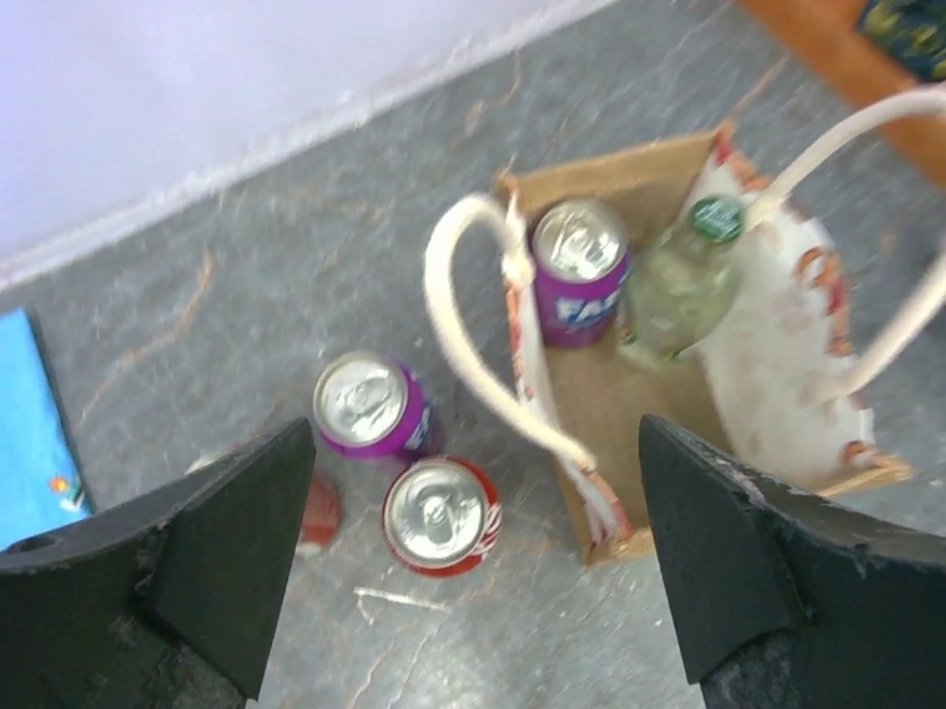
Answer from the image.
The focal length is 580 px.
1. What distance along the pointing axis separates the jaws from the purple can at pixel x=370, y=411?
4.0 inches
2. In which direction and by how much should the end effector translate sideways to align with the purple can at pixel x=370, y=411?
left 2.3 inches
